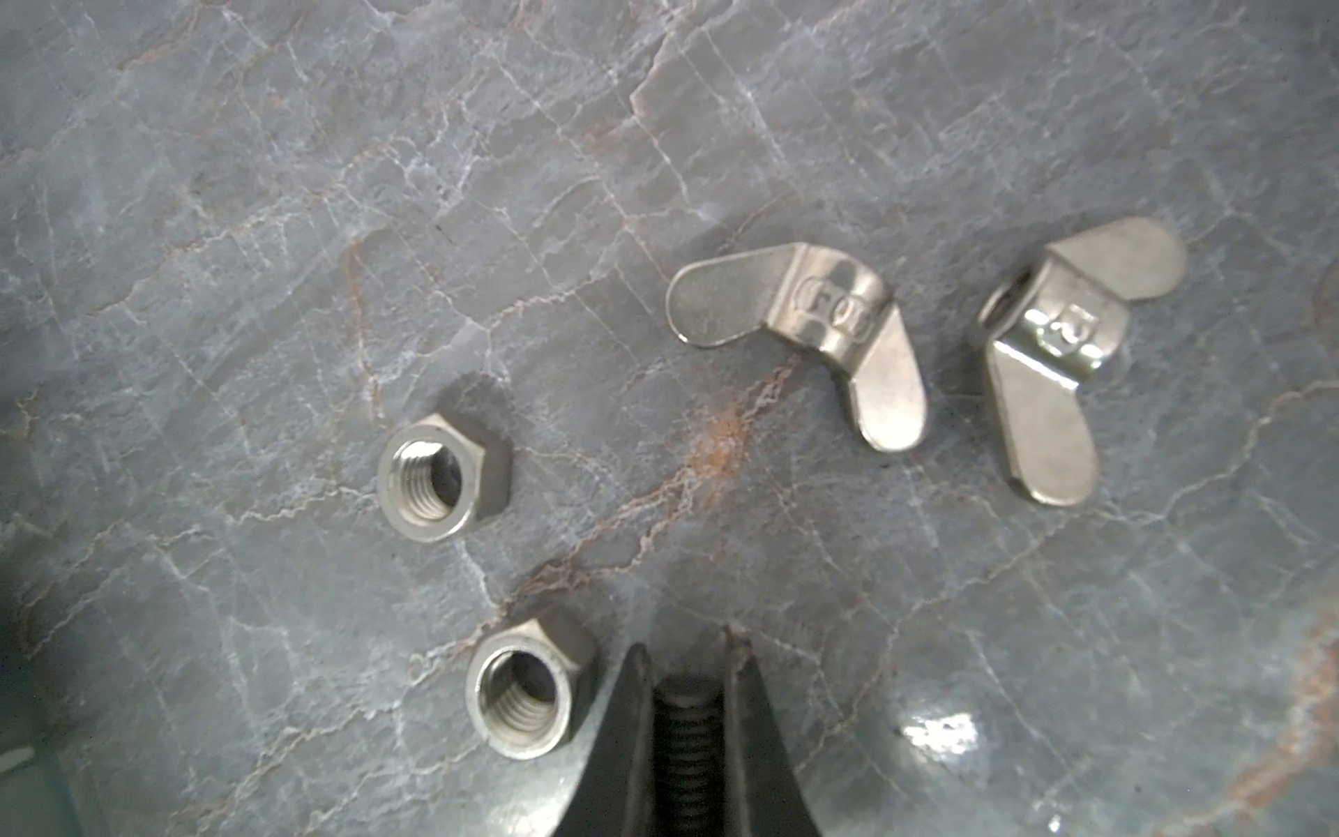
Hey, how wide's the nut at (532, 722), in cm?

Just about 2.7 cm.

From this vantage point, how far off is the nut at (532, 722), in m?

0.097 m from the camera.

